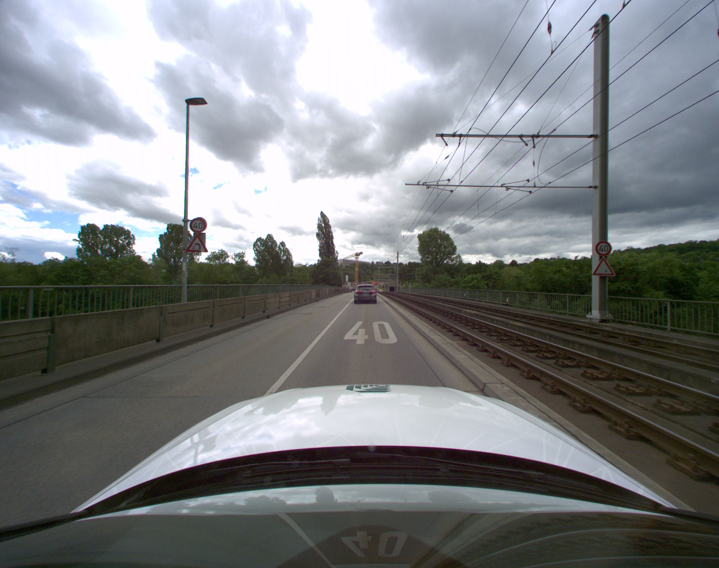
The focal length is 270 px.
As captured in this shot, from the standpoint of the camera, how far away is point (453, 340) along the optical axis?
6379mm

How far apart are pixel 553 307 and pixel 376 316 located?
9.10m

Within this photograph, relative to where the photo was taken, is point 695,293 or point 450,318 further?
point 695,293

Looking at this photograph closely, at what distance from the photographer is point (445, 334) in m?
8.07

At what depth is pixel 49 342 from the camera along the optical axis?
4008mm

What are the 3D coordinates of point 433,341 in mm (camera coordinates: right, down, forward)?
(1699, 1429, 6609)

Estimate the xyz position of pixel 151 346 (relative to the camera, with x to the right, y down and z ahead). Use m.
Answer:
(-4.52, 1.34, 5.69)

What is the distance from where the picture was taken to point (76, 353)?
4394 mm

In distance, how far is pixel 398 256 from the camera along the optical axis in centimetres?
7956

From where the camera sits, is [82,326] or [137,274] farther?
[137,274]

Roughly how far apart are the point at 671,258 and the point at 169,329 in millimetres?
105372

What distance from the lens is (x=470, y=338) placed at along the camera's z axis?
711 cm

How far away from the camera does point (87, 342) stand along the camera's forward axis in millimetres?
4570

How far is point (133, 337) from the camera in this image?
5.48 m

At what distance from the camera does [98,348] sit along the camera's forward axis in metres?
4.77

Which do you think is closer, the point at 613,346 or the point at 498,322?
the point at 613,346

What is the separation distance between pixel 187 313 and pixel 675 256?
105 m

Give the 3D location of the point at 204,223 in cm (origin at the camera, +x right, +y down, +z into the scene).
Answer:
(-631, -228, 1063)

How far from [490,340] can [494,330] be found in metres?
1.47

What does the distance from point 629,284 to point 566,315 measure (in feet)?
281

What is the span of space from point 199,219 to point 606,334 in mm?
14659

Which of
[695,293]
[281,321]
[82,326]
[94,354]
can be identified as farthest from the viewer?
[695,293]

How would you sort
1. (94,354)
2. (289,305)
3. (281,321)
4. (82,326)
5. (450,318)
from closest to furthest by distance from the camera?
(82,326) < (94,354) < (281,321) < (450,318) < (289,305)
